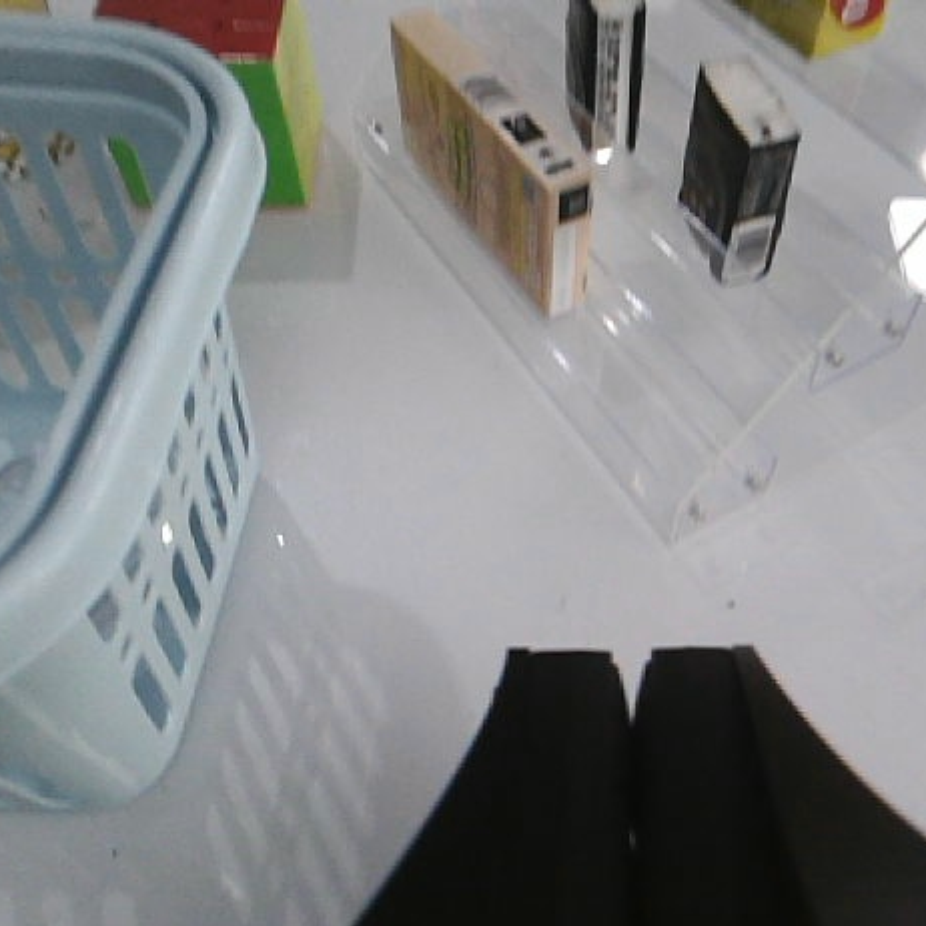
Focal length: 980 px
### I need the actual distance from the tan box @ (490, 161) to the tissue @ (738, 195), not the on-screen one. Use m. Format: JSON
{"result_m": 0.143}

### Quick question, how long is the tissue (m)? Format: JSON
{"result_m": 0.081}

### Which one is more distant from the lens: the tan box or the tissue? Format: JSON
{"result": "tan box"}

